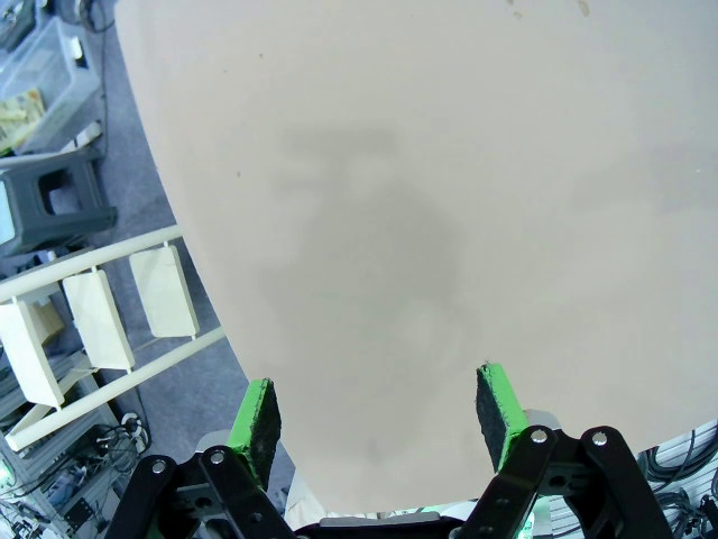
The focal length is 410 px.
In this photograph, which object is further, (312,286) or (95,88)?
(95,88)

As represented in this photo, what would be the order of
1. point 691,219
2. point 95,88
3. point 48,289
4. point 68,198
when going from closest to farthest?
point 691,219
point 95,88
point 68,198
point 48,289

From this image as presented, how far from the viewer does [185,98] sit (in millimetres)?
298

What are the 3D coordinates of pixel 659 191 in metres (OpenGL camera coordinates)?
(0.228, 0.064, -0.244)

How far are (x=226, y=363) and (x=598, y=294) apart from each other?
53.01 inches

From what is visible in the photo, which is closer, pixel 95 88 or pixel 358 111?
pixel 358 111

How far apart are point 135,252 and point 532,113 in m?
1.118

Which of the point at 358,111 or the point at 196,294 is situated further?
the point at 196,294

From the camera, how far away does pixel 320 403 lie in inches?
14.25

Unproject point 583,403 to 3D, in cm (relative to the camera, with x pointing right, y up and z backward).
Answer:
(20.0, -11.4, -31.0)

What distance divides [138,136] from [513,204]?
134.0 centimetres

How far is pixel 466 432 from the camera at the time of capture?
0.342 metres

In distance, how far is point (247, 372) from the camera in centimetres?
36.8

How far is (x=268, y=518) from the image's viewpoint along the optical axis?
0.074 metres

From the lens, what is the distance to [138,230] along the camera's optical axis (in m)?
1.313

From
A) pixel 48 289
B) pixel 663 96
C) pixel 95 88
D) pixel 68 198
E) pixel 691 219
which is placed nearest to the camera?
pixel 663 96

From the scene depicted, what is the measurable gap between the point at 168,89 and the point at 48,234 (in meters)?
1.192

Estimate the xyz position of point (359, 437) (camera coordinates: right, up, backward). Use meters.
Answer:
(0.001, -0.154, -0.367)

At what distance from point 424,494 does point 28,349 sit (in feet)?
3.322

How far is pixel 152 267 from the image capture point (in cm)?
115.0

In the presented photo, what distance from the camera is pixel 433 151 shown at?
27.5 cm

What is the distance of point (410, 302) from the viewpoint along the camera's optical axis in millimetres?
313

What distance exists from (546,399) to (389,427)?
144 millimetres
